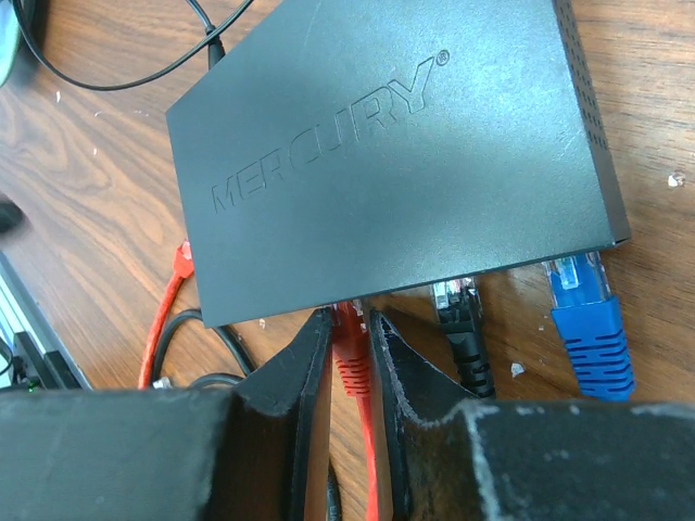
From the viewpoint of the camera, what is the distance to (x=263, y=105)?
0.15 meters

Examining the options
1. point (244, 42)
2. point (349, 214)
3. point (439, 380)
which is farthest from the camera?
point (244, 42)

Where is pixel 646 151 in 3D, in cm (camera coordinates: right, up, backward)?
(6.9, 2.8, -10.0)

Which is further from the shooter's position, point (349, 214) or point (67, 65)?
point (67, 65)

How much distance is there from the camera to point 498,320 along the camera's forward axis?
0.13 metres

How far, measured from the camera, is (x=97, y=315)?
336 mm

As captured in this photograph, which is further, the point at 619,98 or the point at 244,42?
the point at 244,42

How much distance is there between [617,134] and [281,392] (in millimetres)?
99

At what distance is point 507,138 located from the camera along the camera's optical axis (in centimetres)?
9.6

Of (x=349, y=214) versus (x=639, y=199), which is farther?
(x=349, y=214)

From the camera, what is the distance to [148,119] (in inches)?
9.96

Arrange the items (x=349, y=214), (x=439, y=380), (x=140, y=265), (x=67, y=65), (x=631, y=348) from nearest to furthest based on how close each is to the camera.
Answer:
(x=439, y=380) < (x=631, y=348) < (x=349, y=214) < (x=140, y=265) < (x=67, y=65)

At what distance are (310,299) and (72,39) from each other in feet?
1.05

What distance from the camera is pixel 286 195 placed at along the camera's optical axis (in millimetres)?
144

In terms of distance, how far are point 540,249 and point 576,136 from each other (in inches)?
0.96

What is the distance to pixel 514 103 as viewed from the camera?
95 mm

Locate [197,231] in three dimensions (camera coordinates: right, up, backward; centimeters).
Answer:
(-6.8, 1.5, -18.1)

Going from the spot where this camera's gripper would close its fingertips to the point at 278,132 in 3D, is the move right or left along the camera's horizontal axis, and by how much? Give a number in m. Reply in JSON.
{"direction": "left", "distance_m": 0.025}

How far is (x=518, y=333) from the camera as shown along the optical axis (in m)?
0.12

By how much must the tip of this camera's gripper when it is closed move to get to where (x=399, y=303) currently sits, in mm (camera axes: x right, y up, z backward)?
(16, 5, 0)

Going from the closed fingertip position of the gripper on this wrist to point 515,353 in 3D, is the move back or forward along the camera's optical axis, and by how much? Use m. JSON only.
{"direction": "back", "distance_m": 0.024}

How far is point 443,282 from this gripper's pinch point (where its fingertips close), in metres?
0.04

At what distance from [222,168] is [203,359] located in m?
0.12

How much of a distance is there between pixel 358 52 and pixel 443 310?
77 mm

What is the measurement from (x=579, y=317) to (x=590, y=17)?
74 mm

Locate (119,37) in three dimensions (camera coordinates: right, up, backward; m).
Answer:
(-0.149, 0.145, -0.266)

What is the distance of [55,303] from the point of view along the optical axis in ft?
1.33
